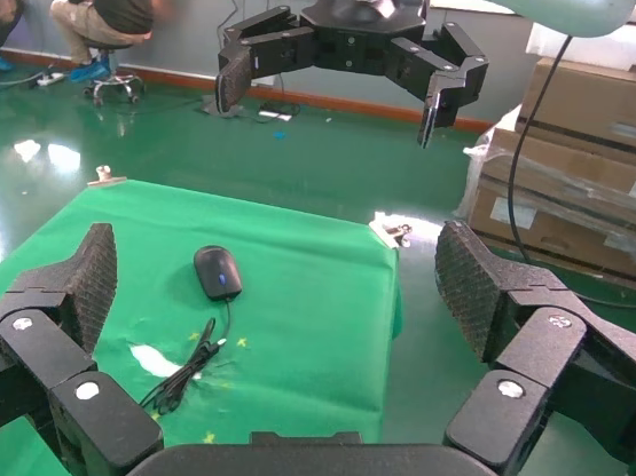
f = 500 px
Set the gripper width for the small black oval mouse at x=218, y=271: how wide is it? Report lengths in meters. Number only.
0.060
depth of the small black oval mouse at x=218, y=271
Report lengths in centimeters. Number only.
72.5
